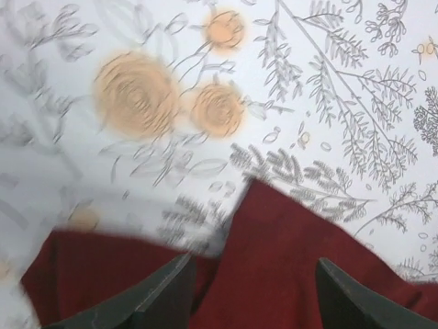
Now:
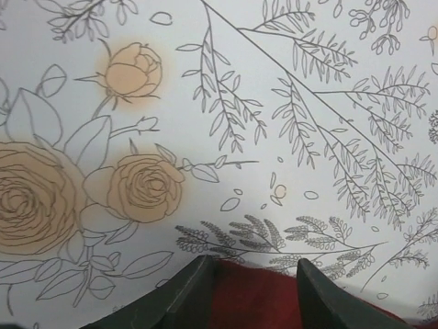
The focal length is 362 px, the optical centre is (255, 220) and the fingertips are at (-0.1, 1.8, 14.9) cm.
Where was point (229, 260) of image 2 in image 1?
[263, 181]
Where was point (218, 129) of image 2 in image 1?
[270, 81]
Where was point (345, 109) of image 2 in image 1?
[356, 89]
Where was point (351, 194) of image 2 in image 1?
[354, 154]
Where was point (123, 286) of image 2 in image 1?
[189, 179]
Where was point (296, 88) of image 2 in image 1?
[325, 65]
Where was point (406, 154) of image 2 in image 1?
[396, 133]
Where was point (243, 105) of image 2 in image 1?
[290, 68]
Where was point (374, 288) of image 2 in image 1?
[363, 237]
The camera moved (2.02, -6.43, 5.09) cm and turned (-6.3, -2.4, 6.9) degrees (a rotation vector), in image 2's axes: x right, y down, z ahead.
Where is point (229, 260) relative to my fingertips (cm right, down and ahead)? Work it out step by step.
In image 1: (263, 181)
Lens distortion: small
With the camera's turn undone = (263, 181) rotated by (6.3, 2.4, -6.9) degrees = (271, 138)
Parallax in y = 138 - 260 = -122 px
Pixels from centre = 138 - 220 = -82 px
Depth = (focal length * move down - pixels from centre * move ahead) / parallax = (362 * (-6.43) - (-82) * 5.09) / (-122) = (-2327.66 - (-417.38)) / (-122) = -1910.28 / (-122) = 15.7 cm
Right of the camera = (x - centre x) * depth / focal length = (229 - 255) * 15.7 / 362 = -1.1 cm
Down from the camera = (y - centre y) * depth / focal length = (260 - 220) * 15.7 / 362 = 1.7 cm
From the fingertips = (right, down, depth) - fingertips = (-1.1, 1.7, 15.7) - (-0.1, 1.8, 14.9) = (-1.0, -0.1, 0.8) cm
Would the fingertips close on that exact spot? maybe
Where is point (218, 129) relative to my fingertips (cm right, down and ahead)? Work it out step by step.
In image 1: (270, 81)
Lens distortion: small
With the camera's turn undone = (270, 81) rotated by (6.3, 2.4, -6.9) degrees = (266, 31)
Parallax in y = 31 - 129 = -98 px
Pixels from centre = 31 - 220 = -189 px
Depth = (focal length * move down - pixels from centre * move ahead) / parallax = (362 * (-6.43) - (-189) * 5.09) / (-98) = (-2327.66 - (-962.01)) / (-98) = -1365.65 / (-98) = 13.9 cm
Right of the camera = (x - centre x) * depth / focal length = (218 - 255) * 13.9 / 362 = -1.4 cm
Down from the camera = (y - centre y) * depth / focal length = (129 - 220) * 13.9 / 362 = -3.5 cm
From the fingertips = (right, down, depth) - fingertips = (-1.4, -3.5, 13.9) - (-0.1, 1.8, 14.9) = (-1.3, -5.3, -1.0) cm
Would the fingertips close on that exact spot? no
